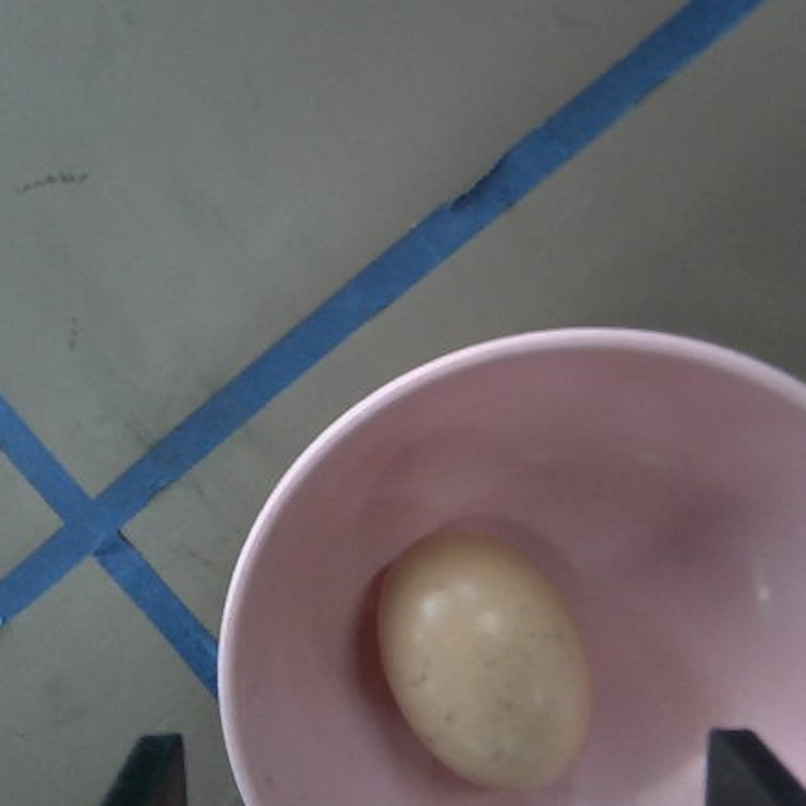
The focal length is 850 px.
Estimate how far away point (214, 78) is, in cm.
19.9
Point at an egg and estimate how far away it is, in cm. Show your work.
Position in the image: (476, 637)
Opposite edges: (433, 535), (535, 786)
Apparent size = sqrt((535 - 433)**2 + (786 - 535)**2) = 271 px
Real size ~ 5.7 cm
Depth = focal length * real size / apparent size = 850 * 5.7 / 271 = 17.9 cm
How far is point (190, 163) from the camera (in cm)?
20.3
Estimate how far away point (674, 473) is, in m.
0.185
